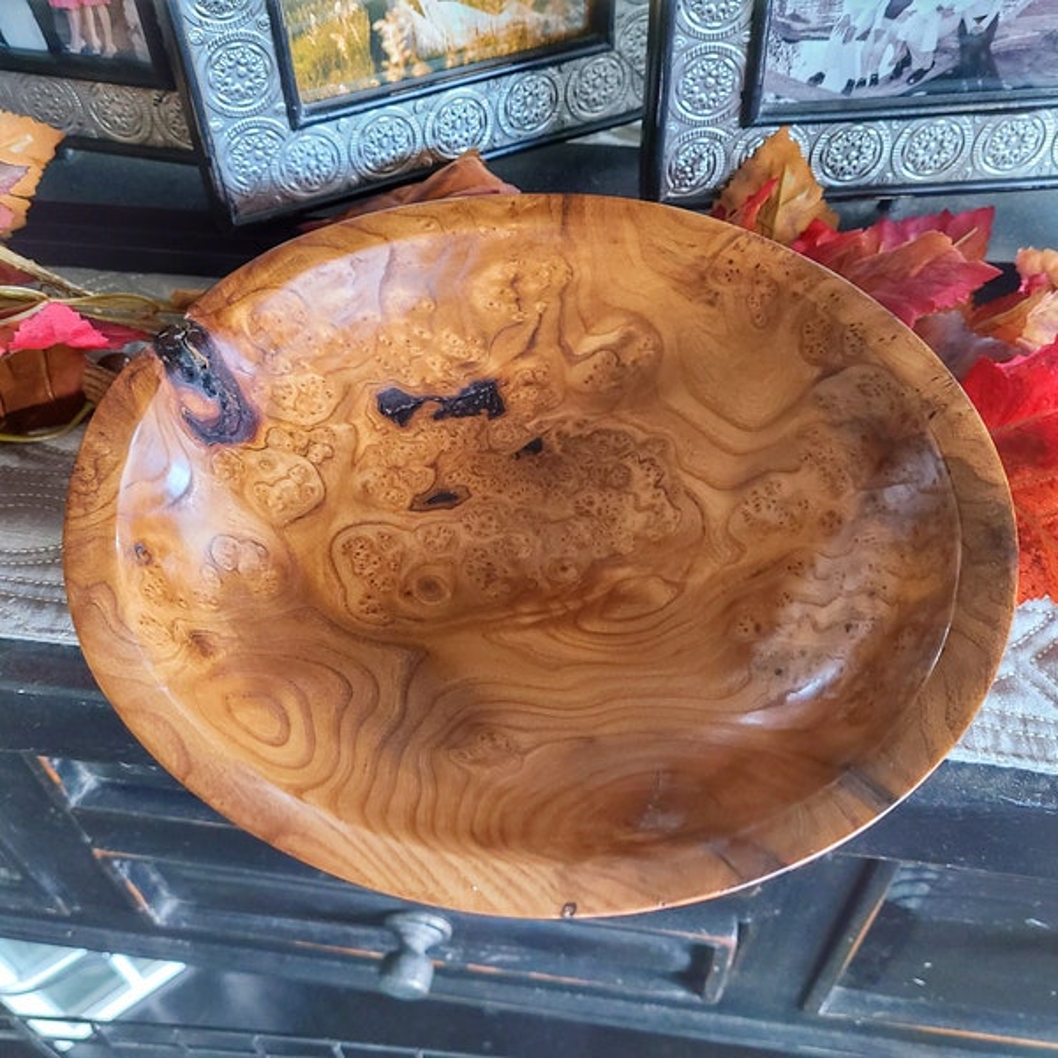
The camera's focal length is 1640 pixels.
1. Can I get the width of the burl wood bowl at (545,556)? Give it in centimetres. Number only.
33.3
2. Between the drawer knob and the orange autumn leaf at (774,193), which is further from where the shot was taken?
drawer knob
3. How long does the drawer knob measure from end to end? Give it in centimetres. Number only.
4.4
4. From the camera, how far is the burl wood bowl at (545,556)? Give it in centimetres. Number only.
61.8
